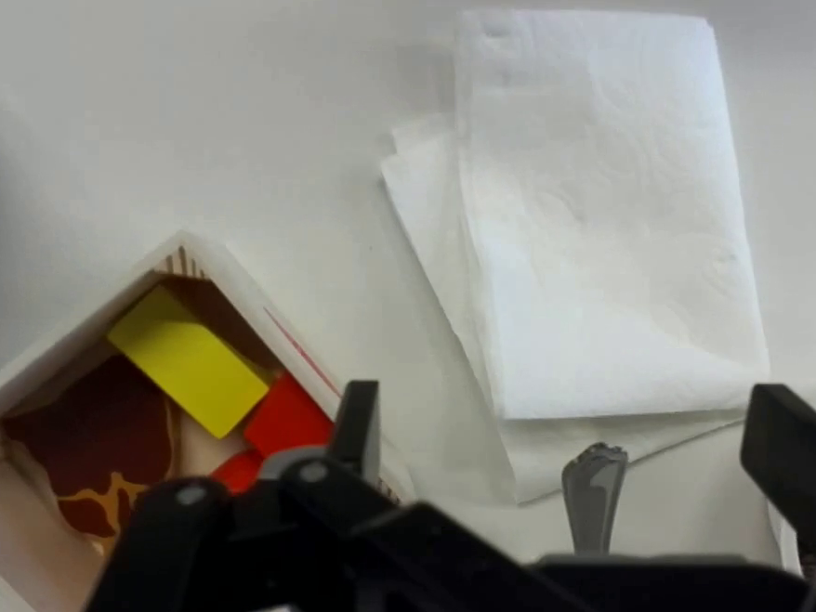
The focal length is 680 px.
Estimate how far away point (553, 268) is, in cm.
30.1
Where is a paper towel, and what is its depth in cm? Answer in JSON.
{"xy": [618, 318], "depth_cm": 30.4}
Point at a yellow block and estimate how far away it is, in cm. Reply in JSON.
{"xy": [168, 343], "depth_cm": 26.8}
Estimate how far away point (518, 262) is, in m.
0.295
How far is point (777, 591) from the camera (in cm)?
9.0
